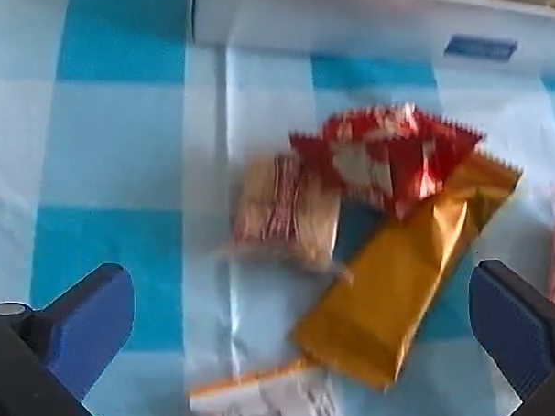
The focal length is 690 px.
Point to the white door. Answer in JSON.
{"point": null}
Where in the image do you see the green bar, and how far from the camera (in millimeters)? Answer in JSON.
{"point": null, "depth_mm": null}
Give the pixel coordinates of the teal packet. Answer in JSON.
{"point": null}
Give the pixel coordinates of the orange-gold bar. Answer in JSON.
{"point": [413, 274]}
